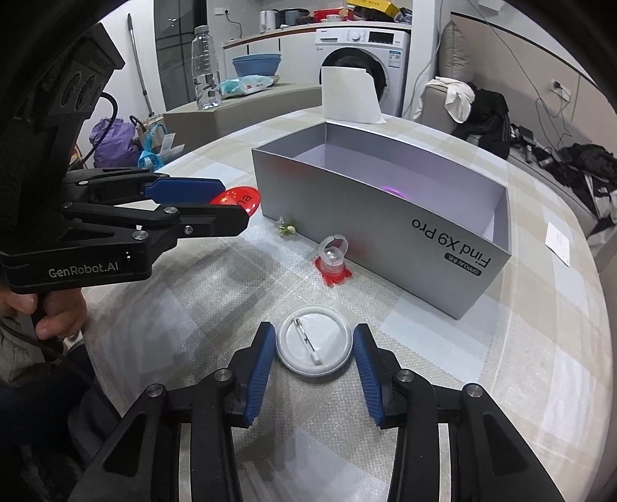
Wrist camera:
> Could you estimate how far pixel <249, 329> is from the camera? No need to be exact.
135 mm
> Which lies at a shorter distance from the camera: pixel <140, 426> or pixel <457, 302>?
pixel <140, 426>
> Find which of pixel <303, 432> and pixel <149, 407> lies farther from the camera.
pixel <303, 432>
